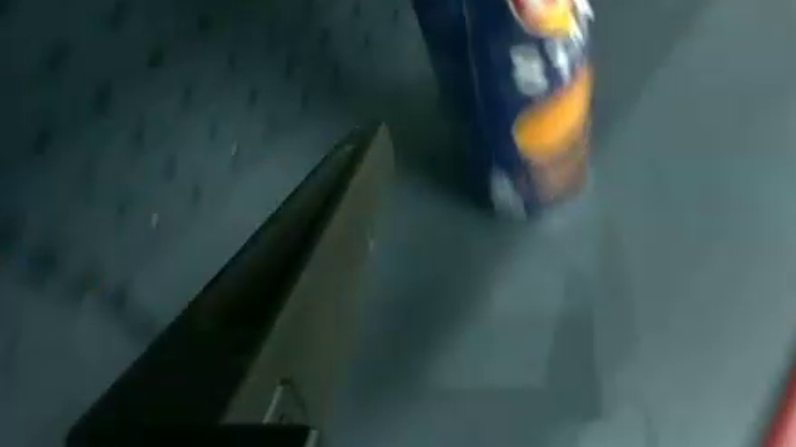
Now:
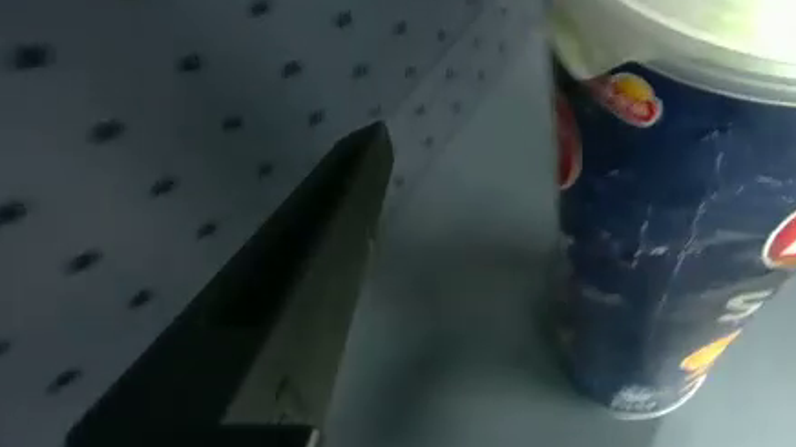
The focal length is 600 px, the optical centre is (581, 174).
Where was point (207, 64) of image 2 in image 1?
out of view
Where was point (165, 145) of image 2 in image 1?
out of view
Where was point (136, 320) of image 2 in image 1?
[159, 84]
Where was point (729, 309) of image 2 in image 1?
[520, 72]
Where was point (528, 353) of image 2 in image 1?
[449, 173]
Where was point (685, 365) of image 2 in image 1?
[525, 147]
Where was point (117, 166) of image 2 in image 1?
out of view
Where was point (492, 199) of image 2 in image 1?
hidden
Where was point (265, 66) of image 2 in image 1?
out of view
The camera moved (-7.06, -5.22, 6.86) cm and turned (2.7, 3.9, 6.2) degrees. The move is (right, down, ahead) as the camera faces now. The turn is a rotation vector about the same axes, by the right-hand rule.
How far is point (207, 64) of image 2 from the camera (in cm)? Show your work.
Same point in image 1: out of view, so can't triangulate
Depth by eye ≈ 17.3 cm
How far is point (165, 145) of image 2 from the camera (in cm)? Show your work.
Same point in image 1: out of view, so can't triangulate
Depth by eye ≈ 17.2 cm
